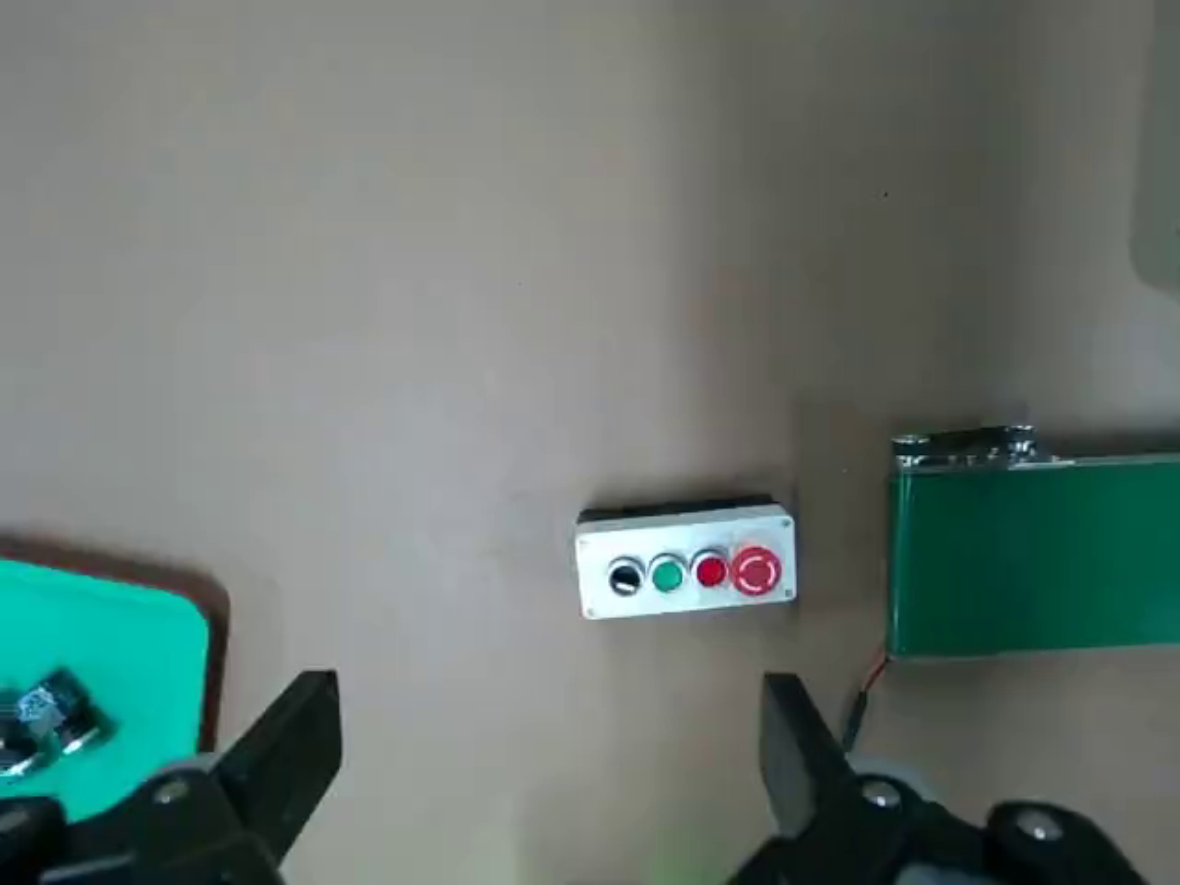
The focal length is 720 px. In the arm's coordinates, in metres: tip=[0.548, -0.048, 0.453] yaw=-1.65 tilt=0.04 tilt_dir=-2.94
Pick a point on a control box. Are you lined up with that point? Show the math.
Control box: pixel (710, 554)
Going straight down, the gripper lands at: (586, 424)
Gap right in the image ≈ 0.095 m
Gap up in the image ≈ -0.091 m
Image right, in the arm's axes = (cos(yaw), sin(yaw)) = (cos(-1.65), sin(-1.65)) = (-0.079, -0.997)
Image up, in the arm's axes = (-sin(yaw), cos(yaw)) = (0.997, -0.079)
Move = gap right × image right + gap up × image up = 0.095 × (-0.079, -0.997) + (-0.091) × (0.997, -0.079) = (-0.098, -0.088) m
New position = tip + move = (0.548, -0.048) + (-0.098, -0.088) = (0.450, -0.136) m
Length of the move = √((-0.098)² + (-0.088)²) = 0.132 m
Lined up (within 0.02 m)? 0.132 ≥ 0.02, so no
